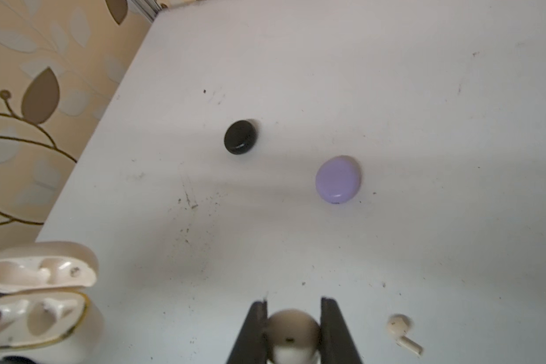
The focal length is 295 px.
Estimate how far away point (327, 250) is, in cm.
31.6
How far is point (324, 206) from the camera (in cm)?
34.0
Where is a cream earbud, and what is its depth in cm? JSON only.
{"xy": [291, 338], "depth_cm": 7.8}
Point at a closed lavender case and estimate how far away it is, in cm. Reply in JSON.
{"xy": [337, 178], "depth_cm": 33.1}
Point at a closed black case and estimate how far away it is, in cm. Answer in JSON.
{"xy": [240, 136], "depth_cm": 41.9}
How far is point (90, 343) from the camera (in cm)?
13.7
